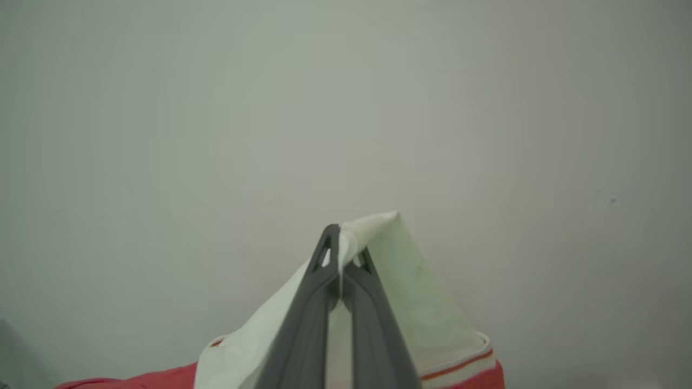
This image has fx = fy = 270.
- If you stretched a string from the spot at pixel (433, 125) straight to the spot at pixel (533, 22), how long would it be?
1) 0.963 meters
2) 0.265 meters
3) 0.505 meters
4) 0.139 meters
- 4) 0.139 meters
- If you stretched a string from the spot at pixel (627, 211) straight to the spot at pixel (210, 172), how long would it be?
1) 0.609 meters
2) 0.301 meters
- 1) 0.609 meters
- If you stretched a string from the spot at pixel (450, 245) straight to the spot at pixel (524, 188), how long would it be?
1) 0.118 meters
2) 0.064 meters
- 1) 0.118 meters
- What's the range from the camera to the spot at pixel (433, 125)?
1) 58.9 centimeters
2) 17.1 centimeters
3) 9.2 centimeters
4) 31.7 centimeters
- 4) 31.7 centimeters
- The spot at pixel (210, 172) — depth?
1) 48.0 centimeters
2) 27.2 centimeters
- 1) 48.0 centimeters
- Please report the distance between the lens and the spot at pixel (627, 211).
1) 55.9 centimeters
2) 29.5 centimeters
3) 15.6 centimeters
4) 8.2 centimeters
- 2) 29.5 centimeters
